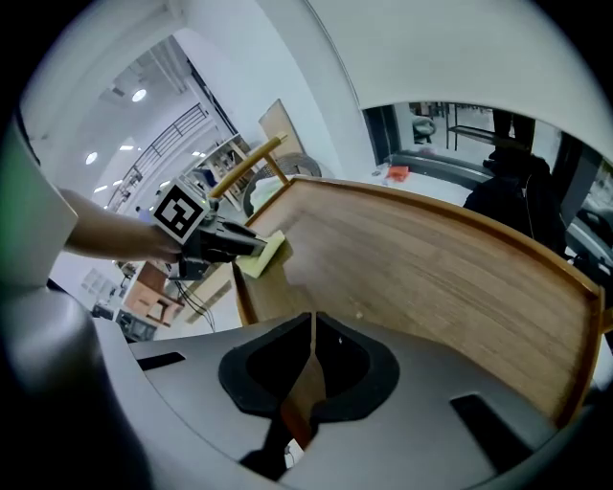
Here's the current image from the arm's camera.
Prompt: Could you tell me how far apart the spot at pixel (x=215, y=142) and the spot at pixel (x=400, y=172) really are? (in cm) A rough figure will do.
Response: I'd say 631 cm.

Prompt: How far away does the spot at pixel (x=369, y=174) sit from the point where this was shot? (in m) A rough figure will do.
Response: 0.78 m from the camera.

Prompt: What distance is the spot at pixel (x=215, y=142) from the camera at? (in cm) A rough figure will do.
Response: I'd estimate 411 cm.

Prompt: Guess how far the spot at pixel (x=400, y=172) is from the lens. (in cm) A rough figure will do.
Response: Somewhere near 65 cm.

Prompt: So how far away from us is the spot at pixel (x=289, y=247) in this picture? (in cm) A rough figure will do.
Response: Close to 25 cm.

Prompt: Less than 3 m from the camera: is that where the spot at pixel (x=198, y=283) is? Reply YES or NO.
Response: YES

